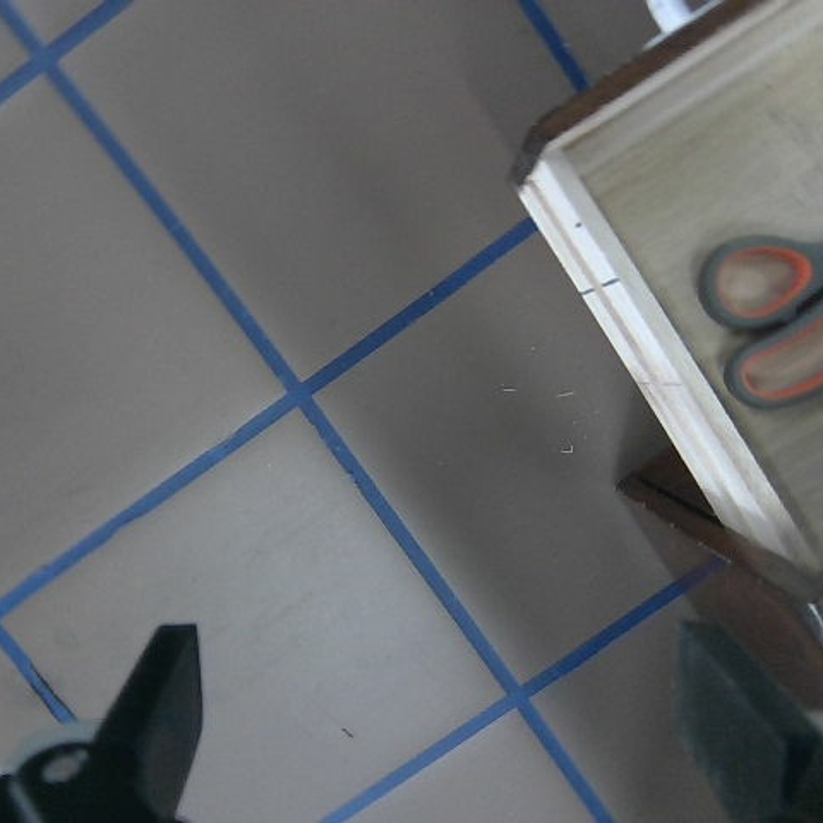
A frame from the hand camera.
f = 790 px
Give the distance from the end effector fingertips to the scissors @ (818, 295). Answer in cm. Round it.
Estimated at 29 centimeters.
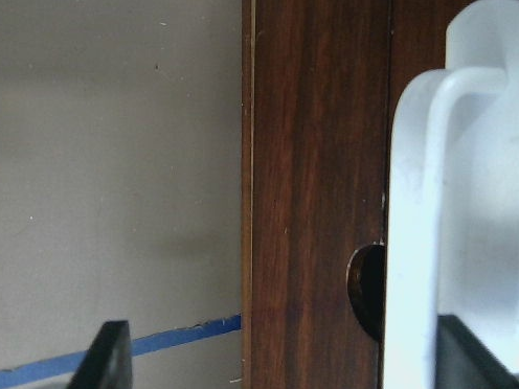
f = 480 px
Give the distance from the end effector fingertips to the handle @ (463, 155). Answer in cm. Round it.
Estimated at 8 centimeters.
